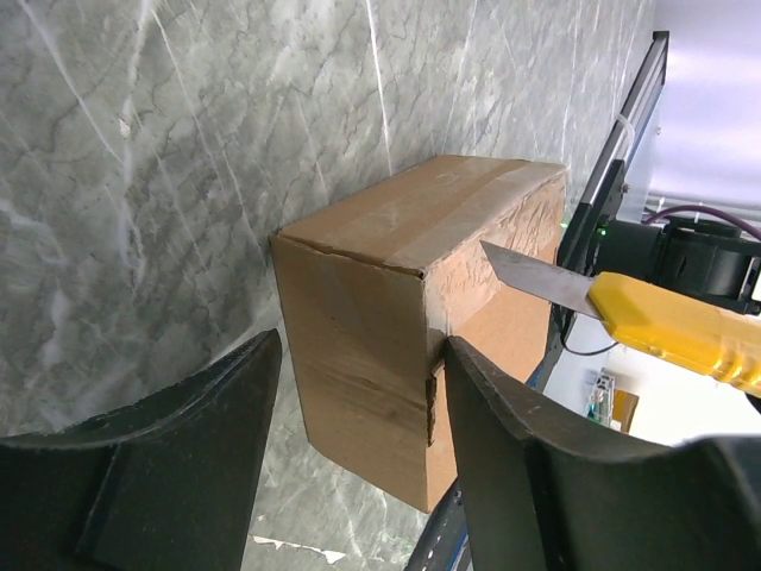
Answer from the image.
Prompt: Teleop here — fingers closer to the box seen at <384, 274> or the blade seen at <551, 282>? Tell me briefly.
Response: Looks like the box.

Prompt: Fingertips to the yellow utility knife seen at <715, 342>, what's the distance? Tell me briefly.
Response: 9.3 cm, roughly.

